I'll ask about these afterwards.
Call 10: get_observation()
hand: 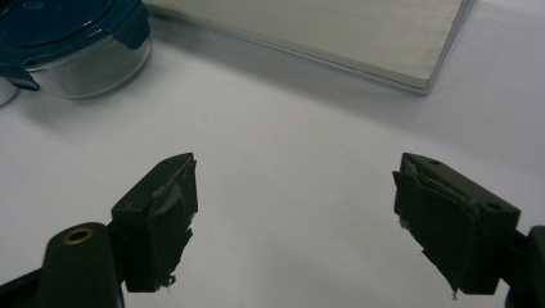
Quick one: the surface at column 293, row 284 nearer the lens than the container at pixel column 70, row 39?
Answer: Yes.
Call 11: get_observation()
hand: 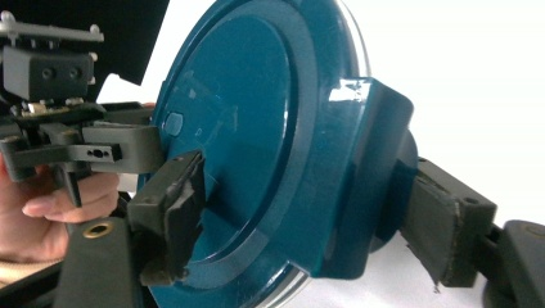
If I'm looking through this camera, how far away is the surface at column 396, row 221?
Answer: 3.0 inches.
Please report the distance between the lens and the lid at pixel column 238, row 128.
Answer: 4.0 inches, roughly.
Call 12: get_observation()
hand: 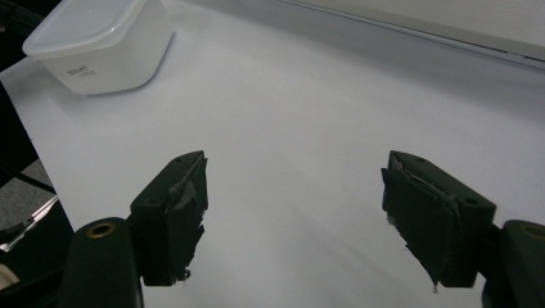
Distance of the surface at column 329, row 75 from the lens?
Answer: 9.2 inches from the camera.
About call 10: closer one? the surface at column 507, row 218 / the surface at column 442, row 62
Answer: The surface at column 507, row 218.
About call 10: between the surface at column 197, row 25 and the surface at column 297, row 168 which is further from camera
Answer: The surface at column 197, row 25 is the farther one.
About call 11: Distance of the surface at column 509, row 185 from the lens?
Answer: About 3.9 inches.
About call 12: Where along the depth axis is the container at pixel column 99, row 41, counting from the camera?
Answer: Roughly 9.6 inches.
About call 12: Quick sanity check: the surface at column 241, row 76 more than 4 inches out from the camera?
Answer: Yes.
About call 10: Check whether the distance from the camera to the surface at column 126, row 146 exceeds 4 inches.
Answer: Yes.
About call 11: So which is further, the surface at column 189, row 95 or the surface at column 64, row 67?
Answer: I'd go with the surface at column 64, row 67.
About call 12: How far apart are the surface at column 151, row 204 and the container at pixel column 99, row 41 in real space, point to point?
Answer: Just about 9.4 inches.
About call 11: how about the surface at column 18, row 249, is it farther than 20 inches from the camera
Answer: No.
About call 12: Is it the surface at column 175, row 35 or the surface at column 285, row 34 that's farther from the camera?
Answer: Looks like the surface at column 175, row 35.
